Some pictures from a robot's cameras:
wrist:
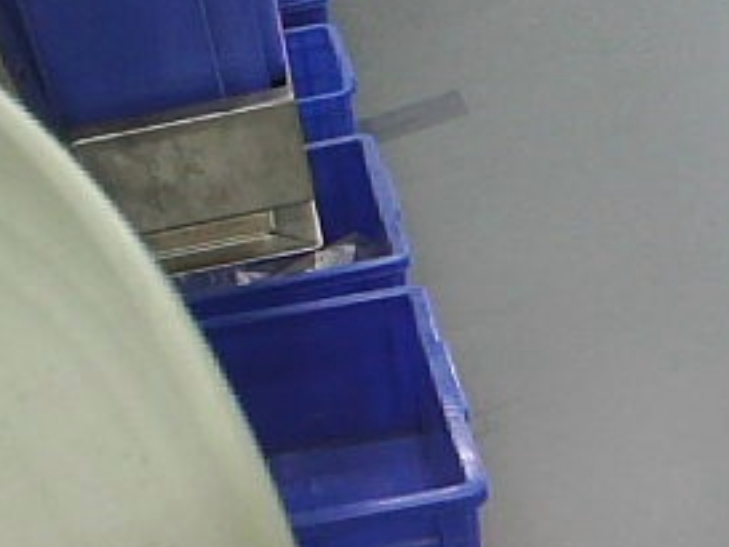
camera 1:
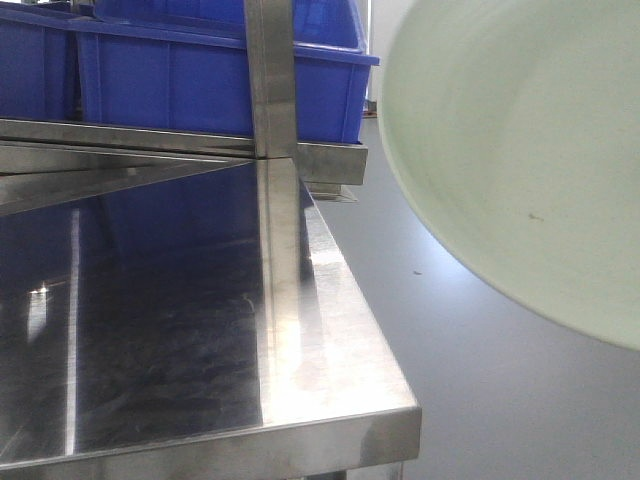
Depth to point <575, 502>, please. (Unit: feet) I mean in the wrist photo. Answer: Judging by eye, point <575, 502> is 5.0 ft from the camera.
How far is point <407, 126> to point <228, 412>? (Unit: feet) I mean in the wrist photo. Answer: The straight-line distance between point <407, 126> and point <228, 412> is 7.7 ft.
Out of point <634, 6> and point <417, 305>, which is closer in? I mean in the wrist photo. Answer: Of point <634, 6> and point <417, 305>, the camera is closer to point <417, 305>.
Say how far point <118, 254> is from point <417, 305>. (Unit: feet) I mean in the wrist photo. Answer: Point <118, 254> and point <417, 305> are 3.8 ft apart.
